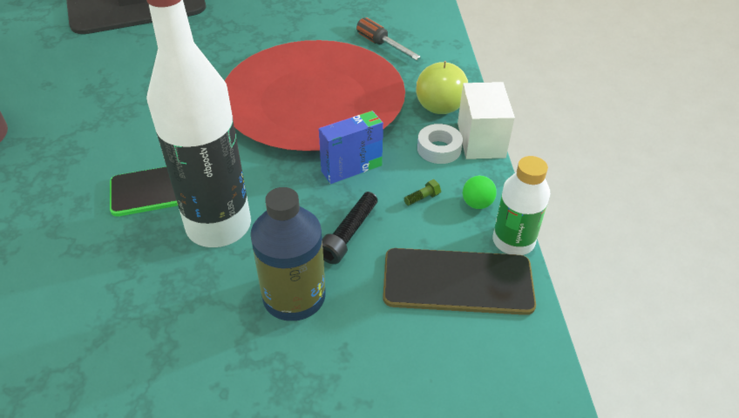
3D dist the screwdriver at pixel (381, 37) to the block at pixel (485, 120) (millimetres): 296
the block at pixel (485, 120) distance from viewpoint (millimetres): 794
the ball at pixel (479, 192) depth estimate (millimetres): 749
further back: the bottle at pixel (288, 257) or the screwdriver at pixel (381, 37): screwdriver
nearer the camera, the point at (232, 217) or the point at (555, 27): point at (232, 217)
